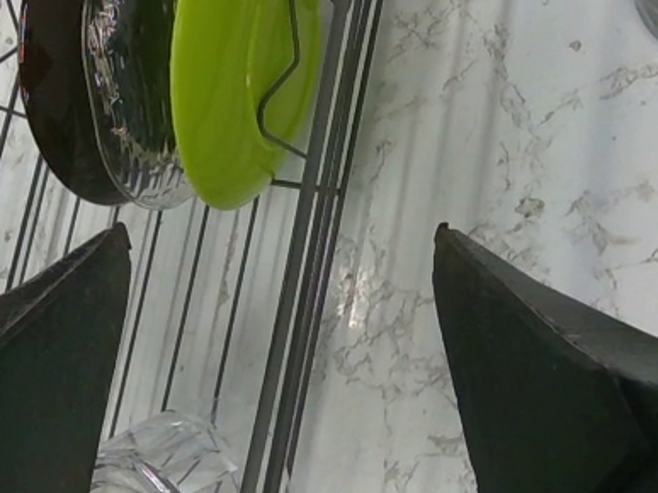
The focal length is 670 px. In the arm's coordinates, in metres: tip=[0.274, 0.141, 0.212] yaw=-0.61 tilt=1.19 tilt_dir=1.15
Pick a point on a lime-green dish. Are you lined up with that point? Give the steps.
Lime-green dish: at (233, 28)
Going straight down, the gripper lands at: (459, 297)
Error right in the picture ~ -0.055 m
Error up in the picture ~ 0.097 m
Picture right, in the arm's axes = (cos(yaw), sin(yaw)) = (cos(-0.61), sin(-0.61)) = (0.820, -0.573)
Picture up, in the arm's axes = (-sin(yaw), cos(yaw)) = (0.573, 0.820)
Move = error right * picture right + error up * picture up = -0.055 * (0.820, -0.573) + 0.097 * (0.573, 0.820) = (0.010, 0.111) m
Goal = tip + move = (0.274, 0.141) + (0.010, 0.111) = (0.284, 0.252) m
Length of the move = sqrt(0.010**2 + 0.111**2) = 0.111 m
Lined up (within 0.02 m)? 0.111 >= 0.02, so no
